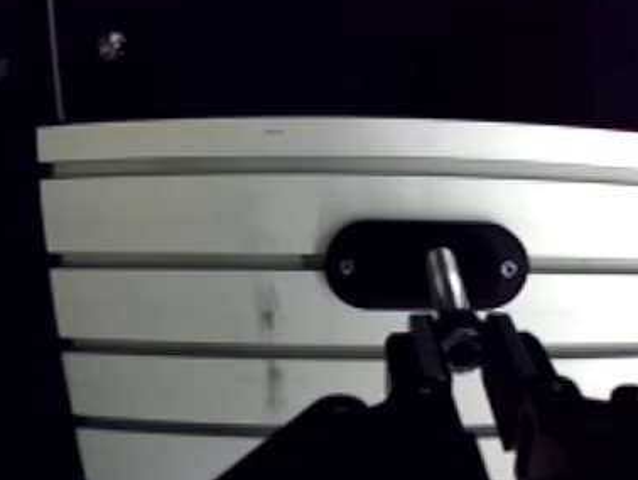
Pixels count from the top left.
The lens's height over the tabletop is 12.8 inches.
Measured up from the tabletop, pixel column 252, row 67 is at 0.0 inches.
